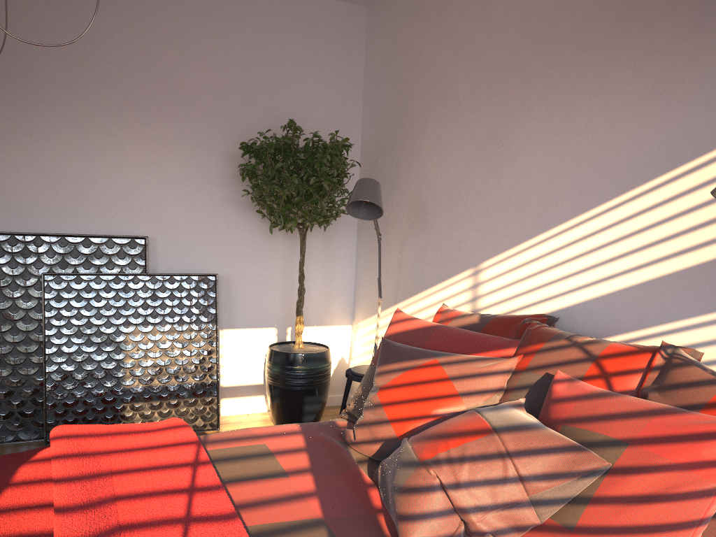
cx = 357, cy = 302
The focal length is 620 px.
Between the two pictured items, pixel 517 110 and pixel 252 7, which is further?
pixel 252 7

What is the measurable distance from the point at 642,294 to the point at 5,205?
343 centimetres

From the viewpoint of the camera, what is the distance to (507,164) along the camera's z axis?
120 inches

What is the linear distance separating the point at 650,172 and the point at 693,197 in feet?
0.68

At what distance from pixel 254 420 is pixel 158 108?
2.14 metres

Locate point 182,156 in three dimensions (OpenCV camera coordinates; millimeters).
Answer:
(-1134, -947, 4009)

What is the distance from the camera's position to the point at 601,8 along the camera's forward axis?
2.50 m

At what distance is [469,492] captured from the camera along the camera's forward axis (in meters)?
1.67

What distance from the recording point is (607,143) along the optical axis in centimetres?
248

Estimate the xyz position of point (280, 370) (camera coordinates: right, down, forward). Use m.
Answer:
(-0.50, 0.43, 3.97)

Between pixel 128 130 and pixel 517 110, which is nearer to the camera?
pixel 517 110

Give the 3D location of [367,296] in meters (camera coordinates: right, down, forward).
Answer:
(0.07, -0.04, 4.46)

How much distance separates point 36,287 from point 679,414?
3.44m

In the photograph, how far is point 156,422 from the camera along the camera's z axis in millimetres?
2488

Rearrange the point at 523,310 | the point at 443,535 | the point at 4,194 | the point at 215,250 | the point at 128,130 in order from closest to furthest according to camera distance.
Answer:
the point at 443,535 → the point at 523,310 → the point at 4,194 → the point at 128,130 → the point at 215,250

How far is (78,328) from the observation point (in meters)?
3.69

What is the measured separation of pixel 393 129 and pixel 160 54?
154 centimetres

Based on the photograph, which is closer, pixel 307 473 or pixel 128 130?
pixel 307 473

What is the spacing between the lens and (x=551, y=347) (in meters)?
2.35

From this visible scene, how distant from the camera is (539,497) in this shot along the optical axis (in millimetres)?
1650

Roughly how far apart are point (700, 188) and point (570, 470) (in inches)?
45.3

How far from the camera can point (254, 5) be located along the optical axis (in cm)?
408

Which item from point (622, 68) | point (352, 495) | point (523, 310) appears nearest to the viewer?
point (352, 495)
